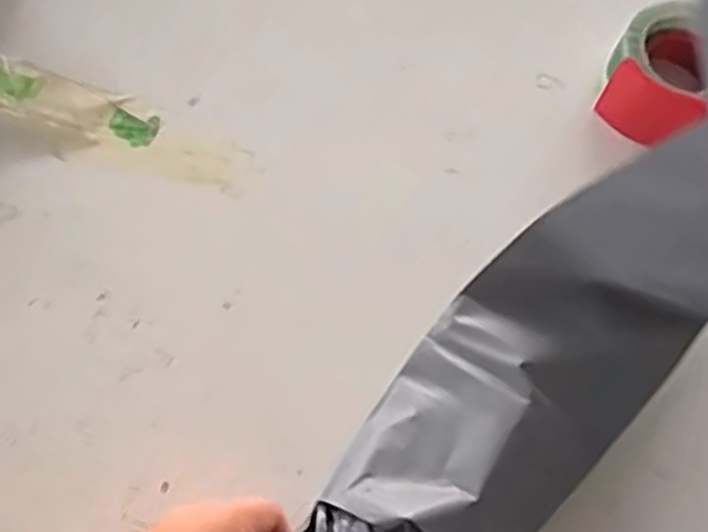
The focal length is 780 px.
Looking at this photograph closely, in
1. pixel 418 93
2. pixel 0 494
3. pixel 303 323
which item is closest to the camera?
pixel 0 494

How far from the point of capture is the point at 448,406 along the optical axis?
1.627 feet

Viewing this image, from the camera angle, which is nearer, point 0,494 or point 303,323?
point 0,494

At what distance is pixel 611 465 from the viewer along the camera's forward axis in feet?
1.753

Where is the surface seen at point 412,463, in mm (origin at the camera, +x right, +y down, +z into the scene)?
(34, 121, 470)

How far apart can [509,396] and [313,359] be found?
14.4cm

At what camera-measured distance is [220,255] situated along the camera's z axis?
58.9 cm

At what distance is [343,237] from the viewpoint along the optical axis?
0.614 meters

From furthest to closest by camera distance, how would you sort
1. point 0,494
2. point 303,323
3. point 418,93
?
1. point 418,93
2. point 303,323
3. point 0,494

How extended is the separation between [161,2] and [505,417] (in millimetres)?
461

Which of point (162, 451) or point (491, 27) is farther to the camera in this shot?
point (491, 27)

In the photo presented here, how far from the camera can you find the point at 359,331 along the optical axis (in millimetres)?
573

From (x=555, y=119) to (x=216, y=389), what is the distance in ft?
1.156

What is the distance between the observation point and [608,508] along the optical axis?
1.730 feet

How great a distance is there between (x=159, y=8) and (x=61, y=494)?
42.1 centimetres

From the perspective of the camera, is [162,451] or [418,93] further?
[418,93]

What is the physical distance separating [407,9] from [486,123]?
123 millimetres

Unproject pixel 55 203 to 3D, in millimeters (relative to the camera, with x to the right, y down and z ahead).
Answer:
(-233, -47, 599)

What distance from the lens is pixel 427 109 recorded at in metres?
0.663

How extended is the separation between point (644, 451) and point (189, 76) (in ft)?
1.483

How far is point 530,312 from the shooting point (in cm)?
54.6

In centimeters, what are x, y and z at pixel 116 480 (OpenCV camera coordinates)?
(-16.2, 14.6, 50.6)

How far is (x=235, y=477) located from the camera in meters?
0.518
